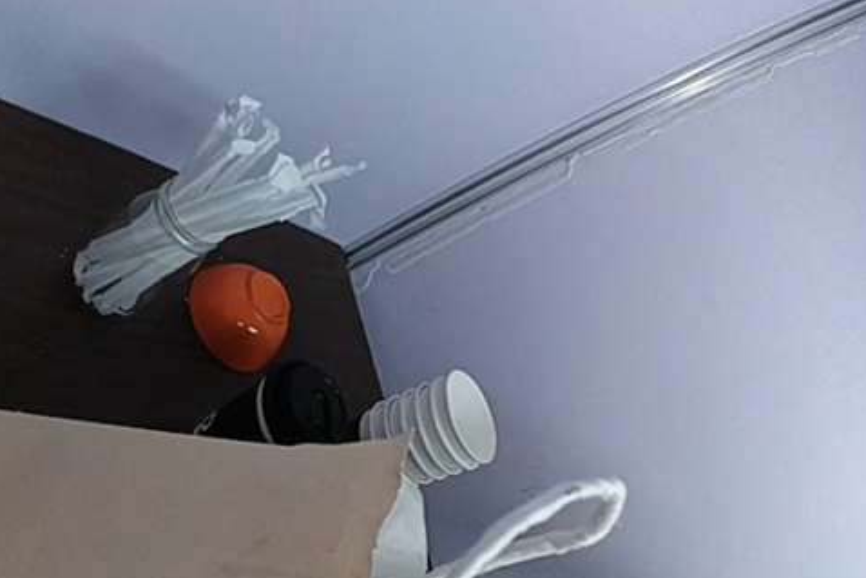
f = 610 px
### Checking: how far is the orange bowl located at (240,312) from my camera right now, in m? Leave out the unit.
0.563

### Would you say the orange bowl located at (240,312) is wider than 0.2 metres? Answer yes or no.
no

### Can you measure the takeout coffee located at (281,406) to the orange bowl located at (240,312), in m? Leave out the unit.
0.157

### Give me the range from the camera to the takeout coffee located at (281,406). Report lengths in m. Leave out the unit.
0.441

